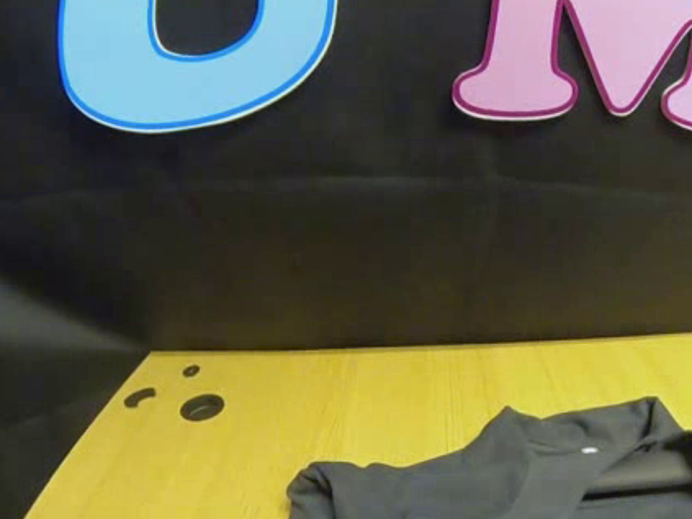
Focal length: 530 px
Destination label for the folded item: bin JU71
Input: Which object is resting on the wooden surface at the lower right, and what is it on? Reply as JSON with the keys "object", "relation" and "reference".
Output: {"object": "garment", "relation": "on", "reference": "wooden table"}
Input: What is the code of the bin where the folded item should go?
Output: JU71
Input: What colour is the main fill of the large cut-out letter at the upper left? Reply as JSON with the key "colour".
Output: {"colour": "light blue"}
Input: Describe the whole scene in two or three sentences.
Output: A dark garment lies on a yellowish wooden tabletop that has a few dark round and curved marks or openings near its left corner. Behind the table is a black backdrop with large cut-out letters, partly cropped at the top of the view.
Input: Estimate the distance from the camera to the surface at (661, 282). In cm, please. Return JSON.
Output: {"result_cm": 52.5}
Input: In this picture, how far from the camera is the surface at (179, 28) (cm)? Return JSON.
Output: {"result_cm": 43.6}
